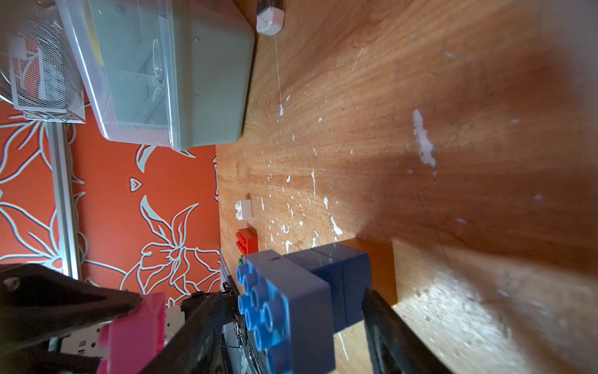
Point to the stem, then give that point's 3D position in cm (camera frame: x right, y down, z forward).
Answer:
(337,286), at (1.9, 4.6, 10.7)

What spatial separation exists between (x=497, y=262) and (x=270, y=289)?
9.1 cm

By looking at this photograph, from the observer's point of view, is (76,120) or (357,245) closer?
(357,245)

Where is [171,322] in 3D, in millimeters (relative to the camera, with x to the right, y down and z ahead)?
(-265, 260, 435)

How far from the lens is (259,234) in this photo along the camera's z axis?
35.3 centimetres

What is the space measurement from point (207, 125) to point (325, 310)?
1.128 feet

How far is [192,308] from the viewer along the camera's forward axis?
46.6 cm

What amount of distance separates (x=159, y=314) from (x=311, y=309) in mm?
106

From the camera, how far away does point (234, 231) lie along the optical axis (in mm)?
523

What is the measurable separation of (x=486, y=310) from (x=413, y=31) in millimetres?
123

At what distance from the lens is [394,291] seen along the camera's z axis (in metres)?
0.126

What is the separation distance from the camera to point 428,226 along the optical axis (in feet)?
0.354

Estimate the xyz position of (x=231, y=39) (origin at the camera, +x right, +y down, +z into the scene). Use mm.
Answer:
(-92, -187, 281)

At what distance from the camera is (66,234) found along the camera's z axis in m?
0.593

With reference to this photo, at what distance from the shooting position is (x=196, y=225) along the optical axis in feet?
2.539

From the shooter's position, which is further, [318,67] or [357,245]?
[318,67]

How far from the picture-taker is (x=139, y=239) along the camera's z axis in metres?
0.696
